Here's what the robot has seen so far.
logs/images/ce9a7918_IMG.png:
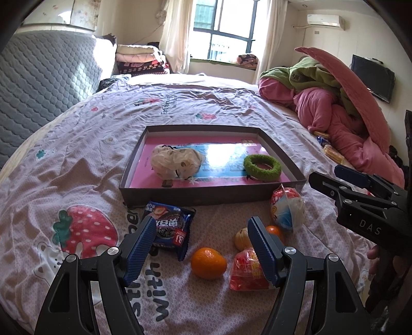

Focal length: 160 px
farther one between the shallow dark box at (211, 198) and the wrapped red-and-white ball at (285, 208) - the shallow dark box
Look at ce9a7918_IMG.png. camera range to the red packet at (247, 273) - 5.1 in
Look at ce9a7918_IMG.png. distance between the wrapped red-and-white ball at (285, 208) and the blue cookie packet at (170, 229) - 5.7 in
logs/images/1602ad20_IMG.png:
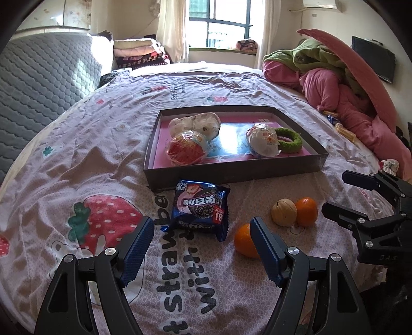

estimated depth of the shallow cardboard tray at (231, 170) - 8.0 in
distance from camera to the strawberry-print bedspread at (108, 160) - 9.8 in
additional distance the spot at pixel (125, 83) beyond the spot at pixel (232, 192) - 18.7 in
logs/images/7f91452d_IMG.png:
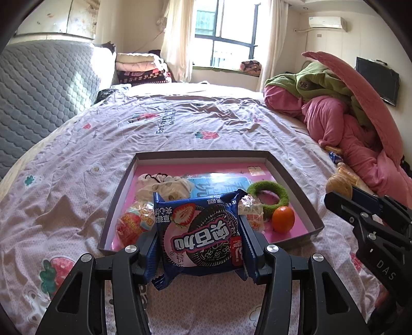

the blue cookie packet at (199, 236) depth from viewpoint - 3.5 in
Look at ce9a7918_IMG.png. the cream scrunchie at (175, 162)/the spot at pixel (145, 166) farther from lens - the spot at pixel (145, 166)
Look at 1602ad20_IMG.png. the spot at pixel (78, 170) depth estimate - 8.9 in
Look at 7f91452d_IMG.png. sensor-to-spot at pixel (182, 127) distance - 19.5 in
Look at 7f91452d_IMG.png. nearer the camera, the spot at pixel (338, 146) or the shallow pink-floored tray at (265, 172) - the shallow pink-floored tray at (265, 172)
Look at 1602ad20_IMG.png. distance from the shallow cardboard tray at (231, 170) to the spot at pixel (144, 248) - 5.8 in
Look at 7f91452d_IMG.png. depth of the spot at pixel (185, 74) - 83.8 in
